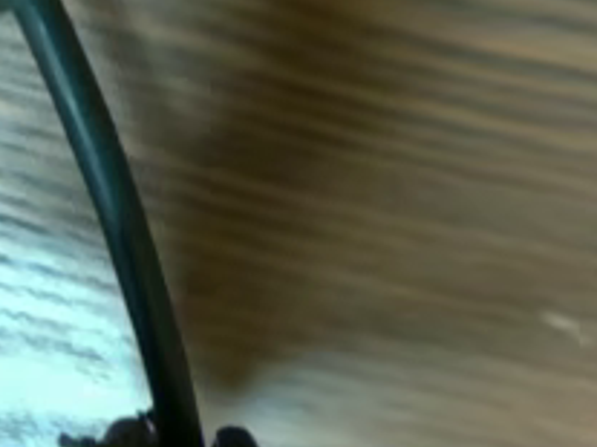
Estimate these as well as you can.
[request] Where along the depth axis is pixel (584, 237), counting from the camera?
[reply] 10.1 cm.
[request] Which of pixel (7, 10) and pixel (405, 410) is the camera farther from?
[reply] Pixel (405, 410).
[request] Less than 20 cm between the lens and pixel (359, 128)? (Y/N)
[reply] Y.
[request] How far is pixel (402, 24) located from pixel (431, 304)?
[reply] 3.2 cm.
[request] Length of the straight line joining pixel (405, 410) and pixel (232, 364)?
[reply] 2.1 cm.
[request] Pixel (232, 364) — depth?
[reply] 10.7 cm.
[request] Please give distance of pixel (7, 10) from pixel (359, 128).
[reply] 3.6 cm.
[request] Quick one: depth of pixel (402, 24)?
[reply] 8.9 cm.
